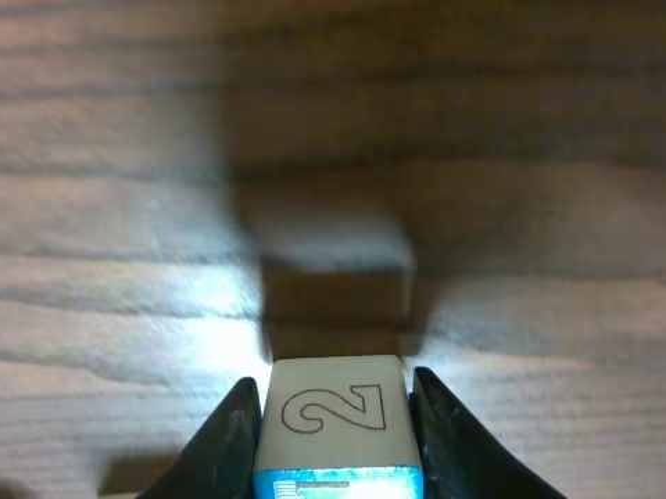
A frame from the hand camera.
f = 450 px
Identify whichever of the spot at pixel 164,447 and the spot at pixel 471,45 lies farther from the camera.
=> Comparing the spot at pixel 164,447 with the spot at pixel 471,45, the object at greater depth is the spot at pixel 164,447.
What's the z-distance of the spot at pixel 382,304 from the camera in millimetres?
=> The distance from the camera to the spot at pixel 382,304 is 99 mm.
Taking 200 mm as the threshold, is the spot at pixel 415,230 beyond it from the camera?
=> no
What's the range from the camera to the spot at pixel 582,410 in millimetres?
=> The spot at pixel 582,410 sits 110 mm from the camera.
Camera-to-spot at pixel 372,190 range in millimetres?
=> The camera sees the spot at pixel 372,190 at a depth of 89 mm.
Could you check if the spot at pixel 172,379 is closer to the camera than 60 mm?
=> no
